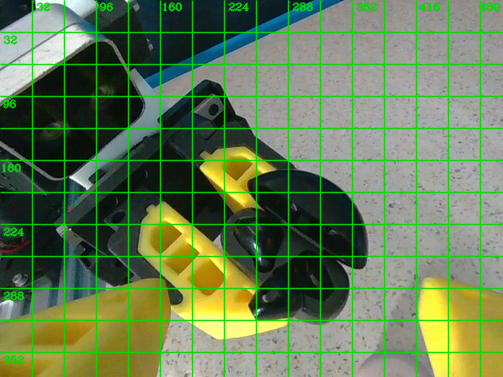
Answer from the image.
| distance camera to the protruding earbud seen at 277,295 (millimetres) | 99 |
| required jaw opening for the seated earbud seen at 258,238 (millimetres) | 14 |
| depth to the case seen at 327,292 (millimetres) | 109 |
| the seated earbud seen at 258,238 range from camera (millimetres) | 116 |
